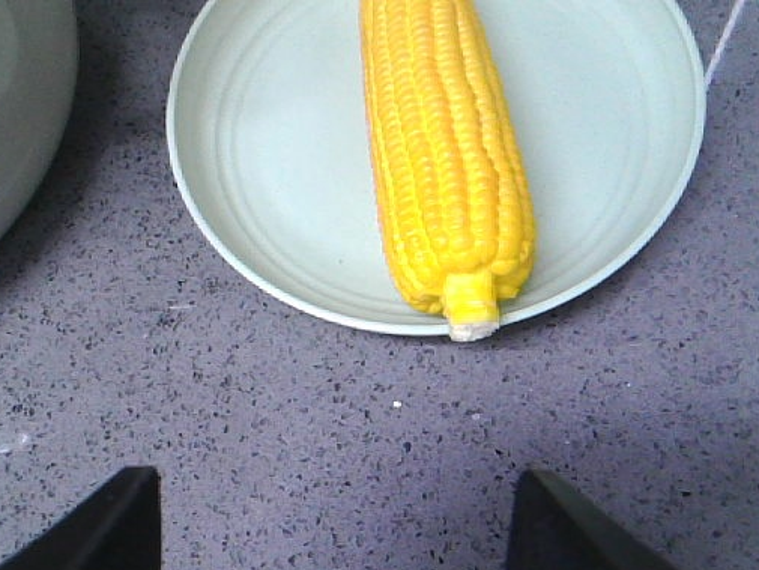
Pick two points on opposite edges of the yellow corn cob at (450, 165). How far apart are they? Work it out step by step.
True size ≈ 4.7 cm
Endpoints: (375, 175), (518, 157)
Size in pixels = √((518 − 375)² + (175 − 157)²) = 144 px
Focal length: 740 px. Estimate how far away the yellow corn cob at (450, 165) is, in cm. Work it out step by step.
Depth = focal length × true size / size in pixels = 740 × 4.7 / 144 = 24.2 cm
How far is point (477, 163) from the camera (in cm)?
22.9
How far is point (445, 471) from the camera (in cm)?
24.8
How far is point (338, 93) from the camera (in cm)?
30.0
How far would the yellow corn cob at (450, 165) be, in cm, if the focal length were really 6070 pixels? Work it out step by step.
Depth = focal length × true size / size in pixels = 6070 × 4.7 / 144 = 198.1 cm
